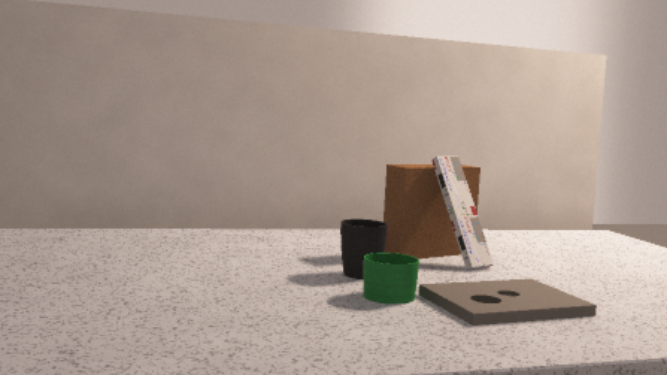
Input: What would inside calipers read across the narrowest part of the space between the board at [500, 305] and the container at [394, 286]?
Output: 0.009 m
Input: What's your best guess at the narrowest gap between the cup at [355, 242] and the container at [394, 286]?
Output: 0.042 m
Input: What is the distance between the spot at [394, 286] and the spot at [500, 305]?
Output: 0.111 m
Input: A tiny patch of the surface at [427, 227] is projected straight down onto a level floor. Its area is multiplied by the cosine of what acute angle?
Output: 90°
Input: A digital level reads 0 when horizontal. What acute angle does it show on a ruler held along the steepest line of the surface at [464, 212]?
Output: 59°
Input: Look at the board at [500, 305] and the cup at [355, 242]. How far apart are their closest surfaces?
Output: 0.076 m
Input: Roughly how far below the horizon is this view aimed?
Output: 7°
